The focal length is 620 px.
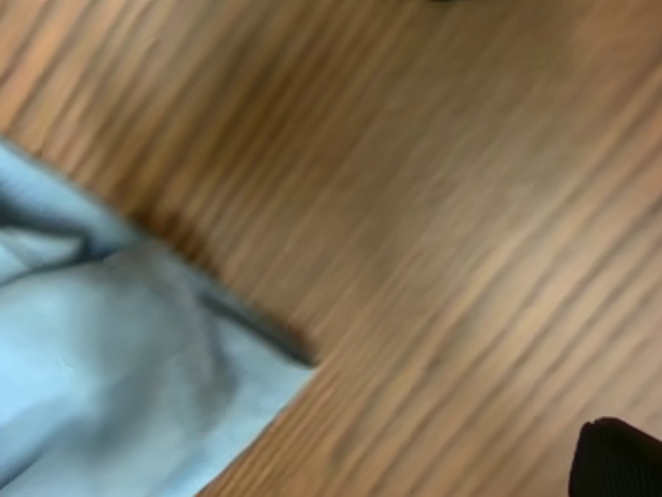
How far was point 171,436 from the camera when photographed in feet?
0.656

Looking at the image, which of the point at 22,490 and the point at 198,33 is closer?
the point at 198,33

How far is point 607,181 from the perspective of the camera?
17.9cm

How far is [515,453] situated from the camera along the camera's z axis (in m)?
0.214

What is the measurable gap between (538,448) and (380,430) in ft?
0.175

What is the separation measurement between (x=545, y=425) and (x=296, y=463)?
82 mm

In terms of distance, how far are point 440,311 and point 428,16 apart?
85 mm

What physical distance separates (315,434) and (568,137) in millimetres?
118

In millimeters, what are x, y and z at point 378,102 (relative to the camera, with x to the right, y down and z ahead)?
(12, -39, 164)

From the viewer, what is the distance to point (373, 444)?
208mm

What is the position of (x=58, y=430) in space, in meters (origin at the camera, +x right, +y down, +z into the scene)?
(-0.088, 0.058, 0.195)

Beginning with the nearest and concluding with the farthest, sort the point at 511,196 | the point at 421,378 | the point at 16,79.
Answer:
the point at 16,79 < the point at 511,196 < the point at 421,378

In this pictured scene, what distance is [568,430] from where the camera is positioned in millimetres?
212

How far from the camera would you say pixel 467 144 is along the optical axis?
0.171 meters

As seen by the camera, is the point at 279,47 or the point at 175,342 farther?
the point at 175,342

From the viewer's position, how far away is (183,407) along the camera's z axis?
0.196m

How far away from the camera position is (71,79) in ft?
0.506

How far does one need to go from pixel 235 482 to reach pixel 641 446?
0.154m

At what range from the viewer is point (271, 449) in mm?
205

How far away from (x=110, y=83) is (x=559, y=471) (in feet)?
0.618

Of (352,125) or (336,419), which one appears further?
(336,419)

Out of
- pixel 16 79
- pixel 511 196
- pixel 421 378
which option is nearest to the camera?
pixel 16 79

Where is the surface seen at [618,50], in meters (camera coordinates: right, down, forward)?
(0.074, -0.051, 0.165)
